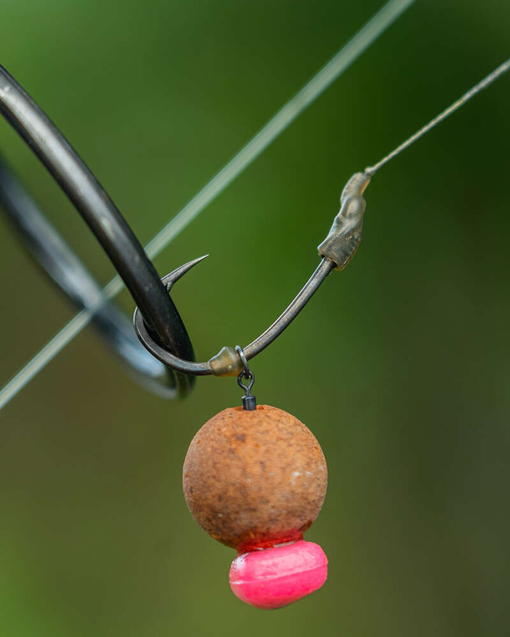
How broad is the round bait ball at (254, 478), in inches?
0.6in
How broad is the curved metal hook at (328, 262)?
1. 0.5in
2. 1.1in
1
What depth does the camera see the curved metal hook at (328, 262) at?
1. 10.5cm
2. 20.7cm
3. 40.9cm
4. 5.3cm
1
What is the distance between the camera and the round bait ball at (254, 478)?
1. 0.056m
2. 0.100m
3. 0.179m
2
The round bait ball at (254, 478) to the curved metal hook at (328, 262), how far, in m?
0.024m
